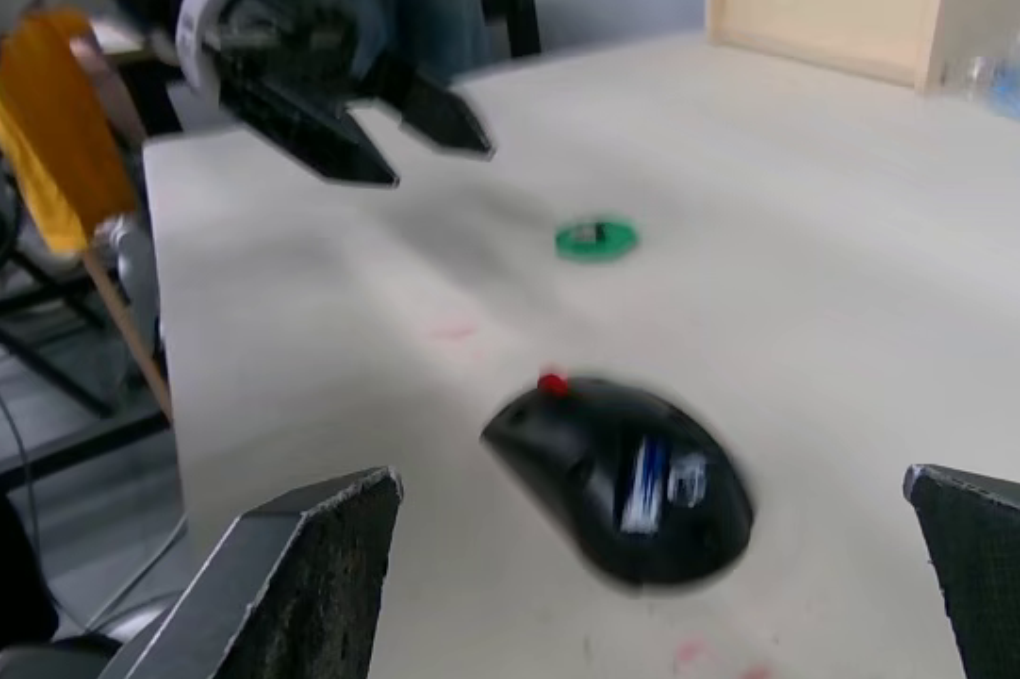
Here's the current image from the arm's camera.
| farther of the green disc and the glossy black mouse cover | green disc |
